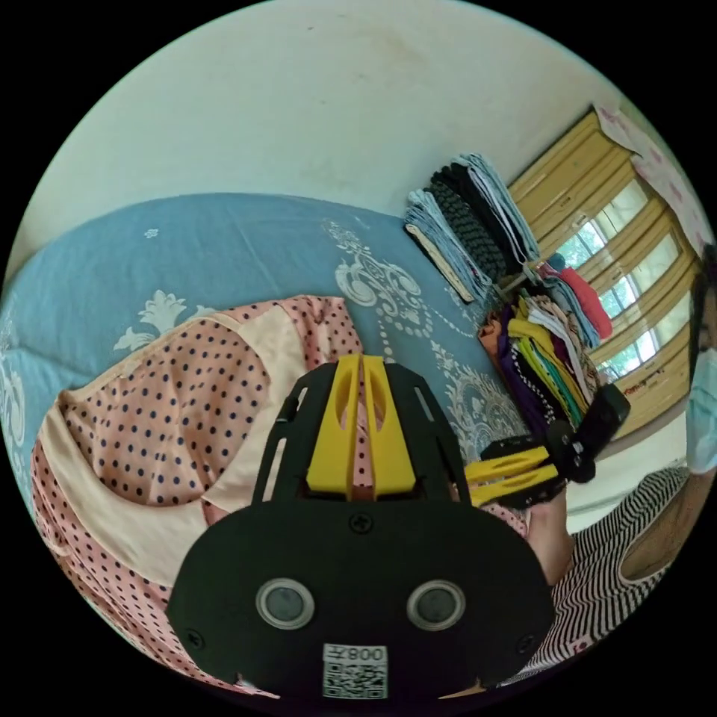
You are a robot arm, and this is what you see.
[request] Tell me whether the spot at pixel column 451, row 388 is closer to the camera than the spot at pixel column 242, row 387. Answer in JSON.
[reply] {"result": false}
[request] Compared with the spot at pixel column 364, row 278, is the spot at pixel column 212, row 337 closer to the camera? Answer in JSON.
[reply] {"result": true}
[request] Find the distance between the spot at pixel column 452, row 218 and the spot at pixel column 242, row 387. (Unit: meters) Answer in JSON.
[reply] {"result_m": 0.653}
